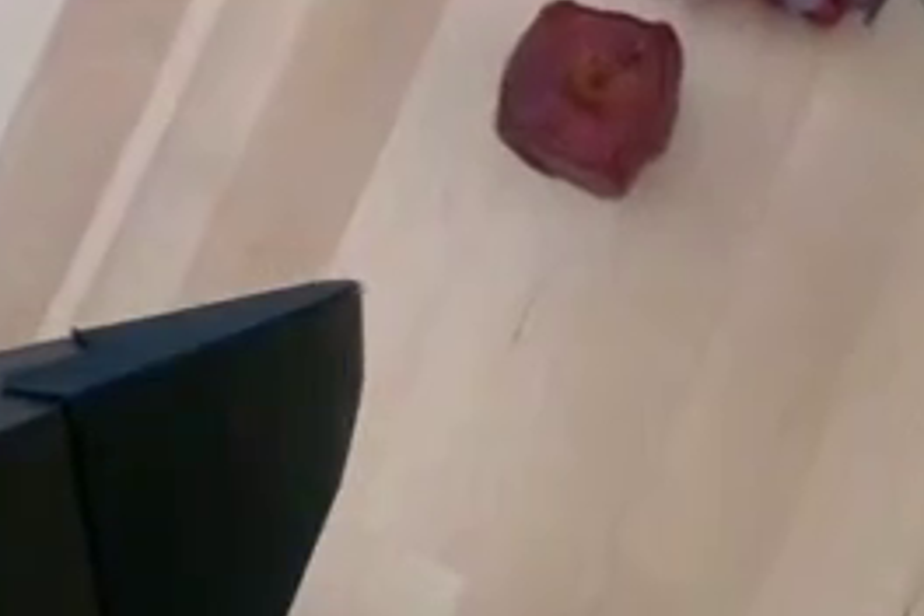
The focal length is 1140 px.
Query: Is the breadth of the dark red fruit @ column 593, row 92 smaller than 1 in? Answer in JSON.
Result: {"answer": false}
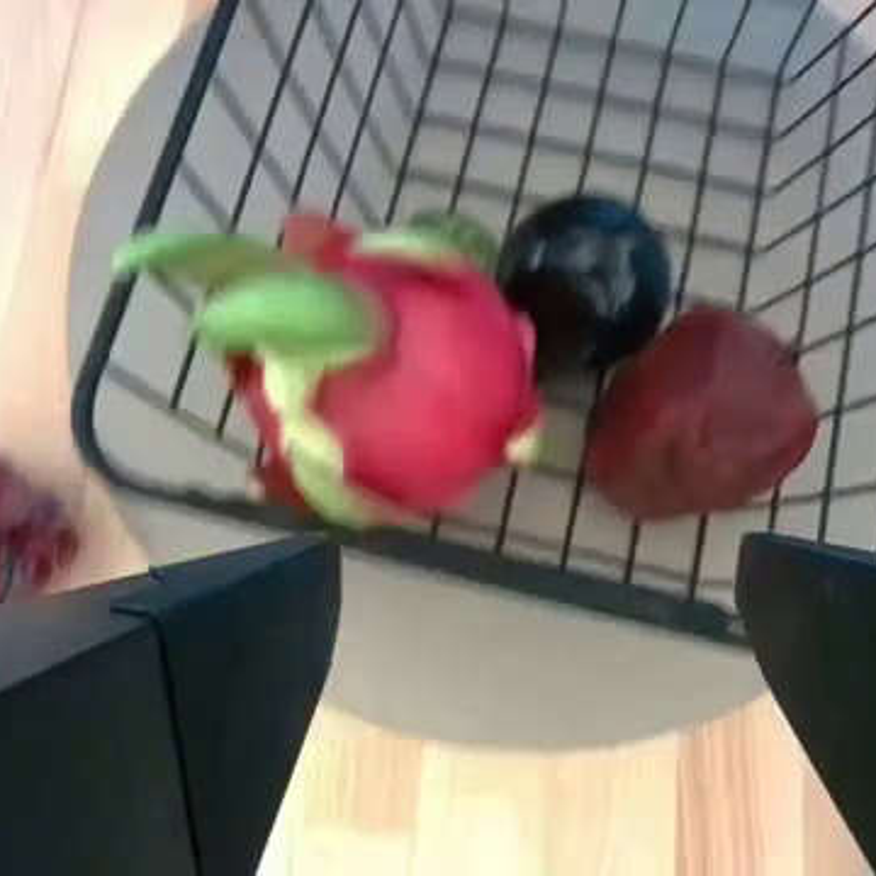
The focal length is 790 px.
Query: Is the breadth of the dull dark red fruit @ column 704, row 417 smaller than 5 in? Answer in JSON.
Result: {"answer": true}
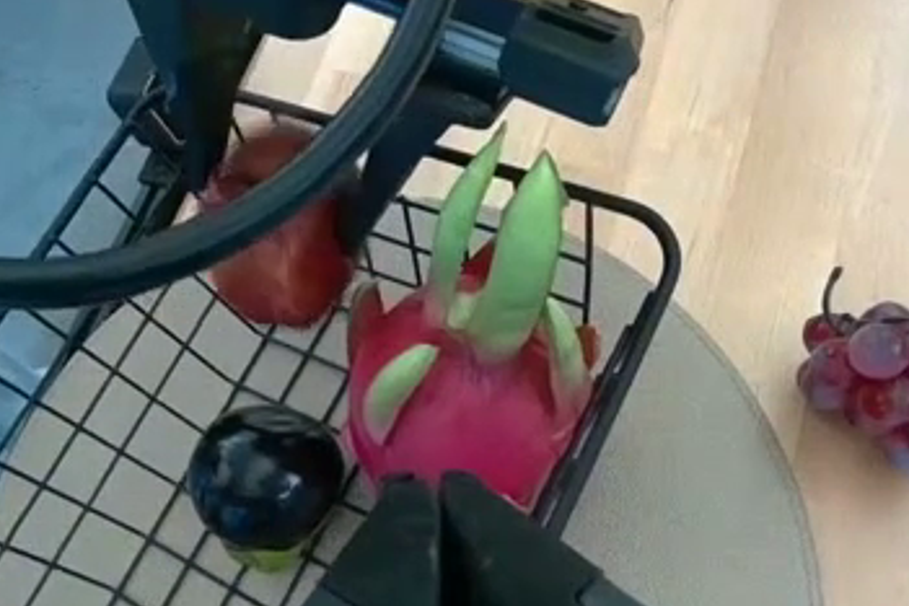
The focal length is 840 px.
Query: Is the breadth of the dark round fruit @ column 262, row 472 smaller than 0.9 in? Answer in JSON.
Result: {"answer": false}
